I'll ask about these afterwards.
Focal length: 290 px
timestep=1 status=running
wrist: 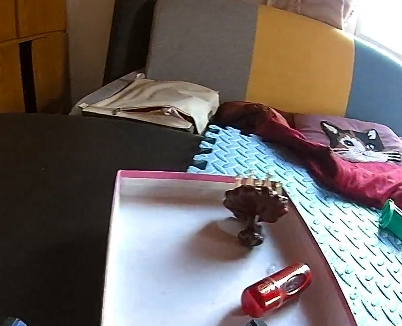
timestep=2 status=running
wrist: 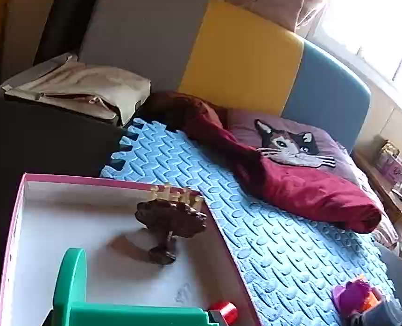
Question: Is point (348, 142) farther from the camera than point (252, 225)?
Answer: yep

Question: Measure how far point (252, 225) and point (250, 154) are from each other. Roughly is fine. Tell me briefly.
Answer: approx 15 centimeters

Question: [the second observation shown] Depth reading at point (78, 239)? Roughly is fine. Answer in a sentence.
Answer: Point (78, 239) sits about 23 centimeters away.

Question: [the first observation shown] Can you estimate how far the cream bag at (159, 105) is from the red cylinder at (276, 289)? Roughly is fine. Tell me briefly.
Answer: About 52 centimeters, straight-line.

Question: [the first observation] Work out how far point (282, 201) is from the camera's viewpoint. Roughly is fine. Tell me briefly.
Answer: Depth: 27 centimeters.

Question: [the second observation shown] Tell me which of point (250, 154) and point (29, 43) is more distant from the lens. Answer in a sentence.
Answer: It's point (29, 43).

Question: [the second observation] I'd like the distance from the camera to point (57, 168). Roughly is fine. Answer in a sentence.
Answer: It's 32 centimeters away.

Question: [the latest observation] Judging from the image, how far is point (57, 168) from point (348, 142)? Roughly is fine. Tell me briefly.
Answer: Around 114 centimeters.

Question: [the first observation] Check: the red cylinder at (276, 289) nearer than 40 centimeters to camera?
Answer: yep

